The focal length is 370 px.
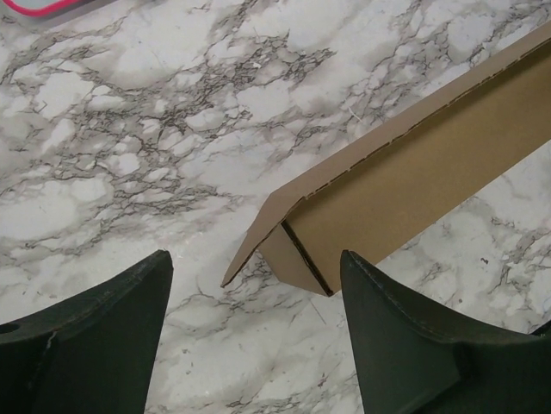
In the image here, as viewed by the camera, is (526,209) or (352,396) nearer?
(352,396)

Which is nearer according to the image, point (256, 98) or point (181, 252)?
point (181, 252)

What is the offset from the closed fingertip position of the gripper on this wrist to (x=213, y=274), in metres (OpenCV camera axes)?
(-0.053, 0.046, 0.218)

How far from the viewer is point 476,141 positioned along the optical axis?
0.727ft

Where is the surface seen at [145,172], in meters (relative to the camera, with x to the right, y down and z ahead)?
(-0.130, -0.035, 0.373)

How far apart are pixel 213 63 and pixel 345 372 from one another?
348 mm

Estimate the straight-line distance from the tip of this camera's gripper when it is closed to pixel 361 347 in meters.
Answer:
0.053

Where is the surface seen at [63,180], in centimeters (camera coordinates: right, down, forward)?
(-20.7, -2.6, 36.1)

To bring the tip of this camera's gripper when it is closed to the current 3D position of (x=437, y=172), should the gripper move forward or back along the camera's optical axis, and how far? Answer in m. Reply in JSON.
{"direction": "forward", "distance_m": 0.067}

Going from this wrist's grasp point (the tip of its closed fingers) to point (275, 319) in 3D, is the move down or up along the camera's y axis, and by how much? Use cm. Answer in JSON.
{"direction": "down", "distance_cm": 9.1}

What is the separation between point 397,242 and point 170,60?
1.020ft

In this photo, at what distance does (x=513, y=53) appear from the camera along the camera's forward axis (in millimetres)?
238

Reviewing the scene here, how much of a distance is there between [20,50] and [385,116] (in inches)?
15.27

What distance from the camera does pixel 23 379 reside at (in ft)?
0.193

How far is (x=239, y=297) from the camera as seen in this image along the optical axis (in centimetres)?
36.8

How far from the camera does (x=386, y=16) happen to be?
437 millimetres

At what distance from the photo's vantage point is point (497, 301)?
15.91 inches

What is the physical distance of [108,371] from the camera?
90 millimetres

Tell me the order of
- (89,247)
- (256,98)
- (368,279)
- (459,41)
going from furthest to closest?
(459,41) > (256,98) > (89,247) > (368,279)

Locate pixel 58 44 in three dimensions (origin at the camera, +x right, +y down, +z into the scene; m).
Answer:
(-0.223, -0.167, 0.379)

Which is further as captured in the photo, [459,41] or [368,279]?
[459,41]

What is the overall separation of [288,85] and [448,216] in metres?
0.226

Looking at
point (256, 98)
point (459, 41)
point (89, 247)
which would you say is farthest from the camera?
point (459, 41)

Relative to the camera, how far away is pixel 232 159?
387mm

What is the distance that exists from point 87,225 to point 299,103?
249mm

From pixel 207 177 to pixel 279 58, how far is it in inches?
6.10

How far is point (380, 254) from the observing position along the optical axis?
0.206 metres
